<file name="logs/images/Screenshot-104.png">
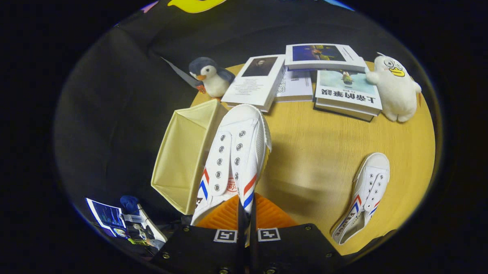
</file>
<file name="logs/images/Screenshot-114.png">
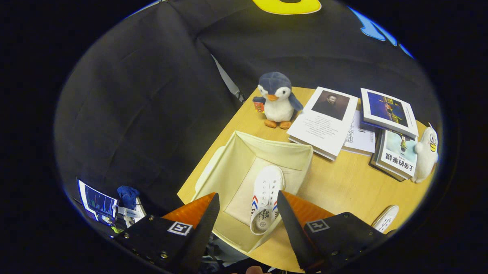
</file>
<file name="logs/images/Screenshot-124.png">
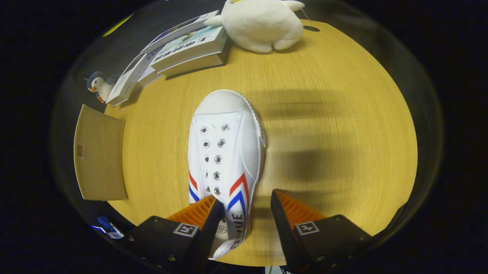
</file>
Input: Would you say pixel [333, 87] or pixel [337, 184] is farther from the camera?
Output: pixel [333, 87]
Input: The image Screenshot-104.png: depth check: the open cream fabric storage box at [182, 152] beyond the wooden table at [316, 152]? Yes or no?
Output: yes
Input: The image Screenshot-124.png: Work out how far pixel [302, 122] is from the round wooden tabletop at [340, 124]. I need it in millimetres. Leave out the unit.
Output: 62
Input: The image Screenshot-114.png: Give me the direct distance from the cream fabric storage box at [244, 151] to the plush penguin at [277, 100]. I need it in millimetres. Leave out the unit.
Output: 198
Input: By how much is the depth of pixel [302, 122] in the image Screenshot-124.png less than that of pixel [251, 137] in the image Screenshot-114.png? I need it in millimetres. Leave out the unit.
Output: 140
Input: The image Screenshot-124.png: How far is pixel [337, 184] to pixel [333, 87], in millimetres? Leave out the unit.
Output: 173
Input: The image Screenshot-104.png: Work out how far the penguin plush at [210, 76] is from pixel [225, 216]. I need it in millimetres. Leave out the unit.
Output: 457
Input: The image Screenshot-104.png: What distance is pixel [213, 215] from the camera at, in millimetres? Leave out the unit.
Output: 87
